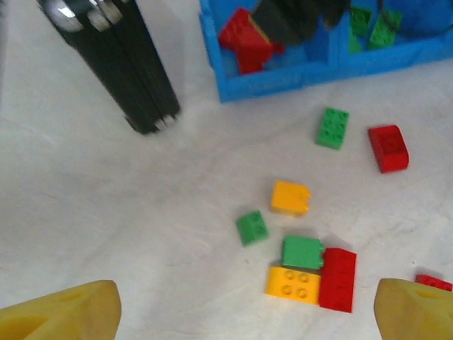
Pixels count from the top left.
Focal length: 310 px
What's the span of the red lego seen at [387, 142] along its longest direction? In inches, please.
2 in.
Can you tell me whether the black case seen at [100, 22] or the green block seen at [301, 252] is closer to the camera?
The black case.
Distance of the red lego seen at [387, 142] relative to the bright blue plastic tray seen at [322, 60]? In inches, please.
5 in.
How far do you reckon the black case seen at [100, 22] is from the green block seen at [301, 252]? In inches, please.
11 in.
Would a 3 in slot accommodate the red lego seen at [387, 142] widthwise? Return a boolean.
True
